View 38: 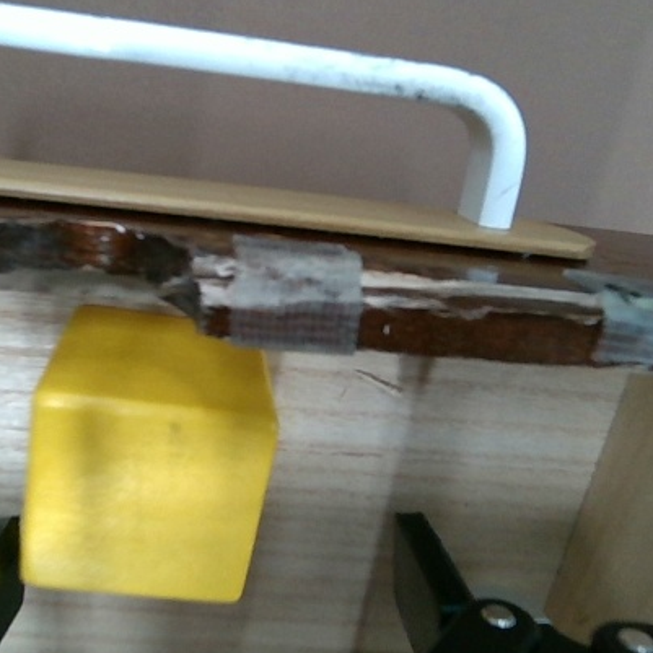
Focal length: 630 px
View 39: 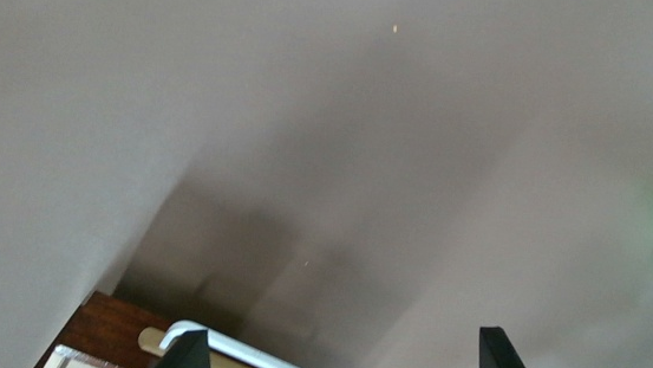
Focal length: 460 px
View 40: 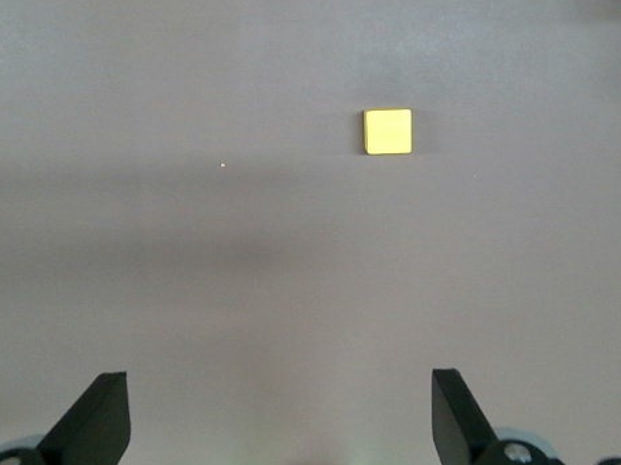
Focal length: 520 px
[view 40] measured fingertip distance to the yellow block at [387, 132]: 448mm
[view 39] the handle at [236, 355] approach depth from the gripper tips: 281mm
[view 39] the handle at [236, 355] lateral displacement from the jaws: 126mm left
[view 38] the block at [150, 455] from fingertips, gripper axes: 9mm left, 32mm up and 34mm back
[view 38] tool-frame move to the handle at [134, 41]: 11mm left, 112mm up and 35mm back
